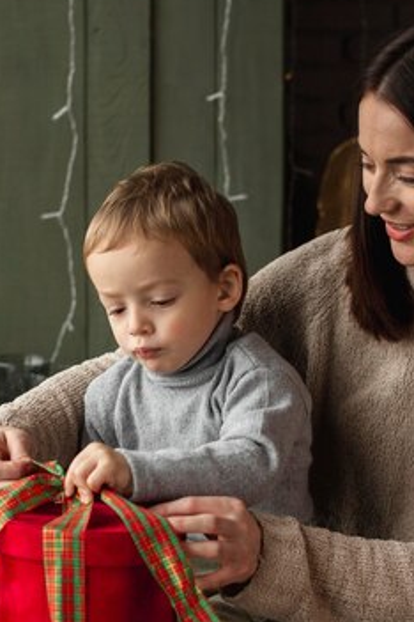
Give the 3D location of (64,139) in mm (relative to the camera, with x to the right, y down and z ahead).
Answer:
(-274, -330, 2735)

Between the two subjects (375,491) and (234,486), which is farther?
(375,491)

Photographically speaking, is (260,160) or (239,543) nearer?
(239,543)

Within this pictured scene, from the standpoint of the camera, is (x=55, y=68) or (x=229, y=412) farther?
(x=55, y=68)

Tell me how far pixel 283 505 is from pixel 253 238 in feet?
3.84

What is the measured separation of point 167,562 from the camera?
1.33 meters

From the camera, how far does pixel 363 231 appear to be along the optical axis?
1804 millimetres

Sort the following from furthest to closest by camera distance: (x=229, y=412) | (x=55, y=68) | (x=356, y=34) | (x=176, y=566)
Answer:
(x=356, y=34) → (x=55, y=68) → (x=229, y=412) → (x=176, y=566)

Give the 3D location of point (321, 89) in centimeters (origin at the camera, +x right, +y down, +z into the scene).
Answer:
(29, -56, 362)

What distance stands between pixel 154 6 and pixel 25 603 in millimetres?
1573

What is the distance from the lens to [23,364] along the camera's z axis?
2.64m

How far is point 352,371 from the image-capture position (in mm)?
1840

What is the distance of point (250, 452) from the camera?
1535 mm

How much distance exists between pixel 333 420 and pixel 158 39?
3.62ft

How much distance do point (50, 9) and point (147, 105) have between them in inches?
10.1

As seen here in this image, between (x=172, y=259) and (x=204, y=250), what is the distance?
0.05 meters

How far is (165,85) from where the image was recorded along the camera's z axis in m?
2.71

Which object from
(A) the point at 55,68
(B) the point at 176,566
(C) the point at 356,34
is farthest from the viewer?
(C) the point at 356,34

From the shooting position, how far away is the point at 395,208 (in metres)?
1.68

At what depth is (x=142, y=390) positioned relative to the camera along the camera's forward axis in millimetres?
1727

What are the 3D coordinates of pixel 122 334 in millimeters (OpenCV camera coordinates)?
(-96, 26, 1630)

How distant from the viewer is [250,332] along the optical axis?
1.87 m

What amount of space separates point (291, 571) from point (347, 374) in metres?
0.45
